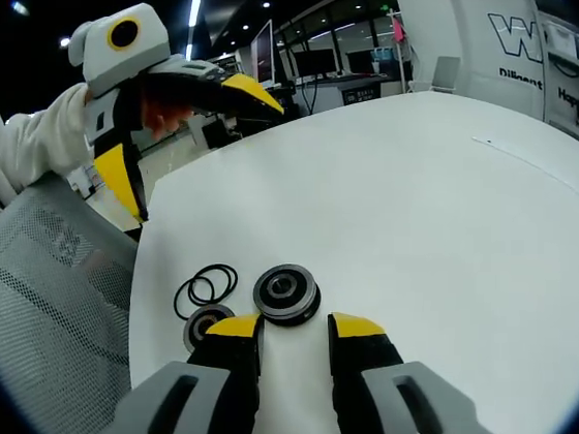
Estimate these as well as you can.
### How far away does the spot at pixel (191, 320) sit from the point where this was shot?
About 12.7 cm

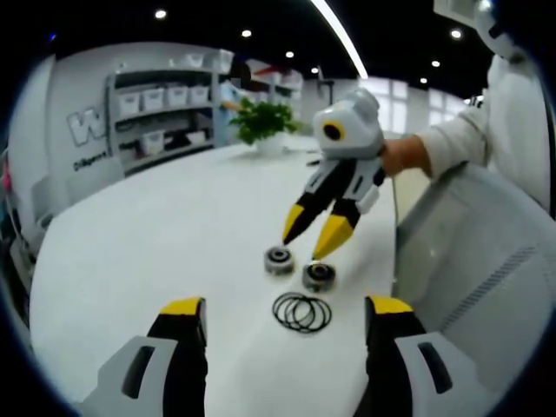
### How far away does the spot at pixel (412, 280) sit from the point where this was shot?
About 22.2 cm

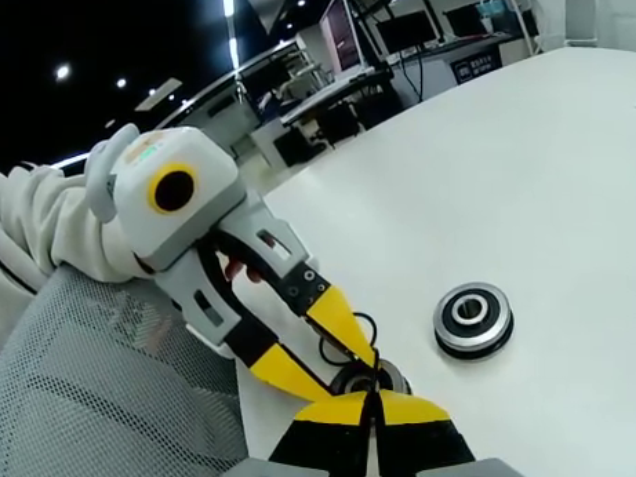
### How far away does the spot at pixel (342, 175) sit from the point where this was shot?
About 44.0 cm

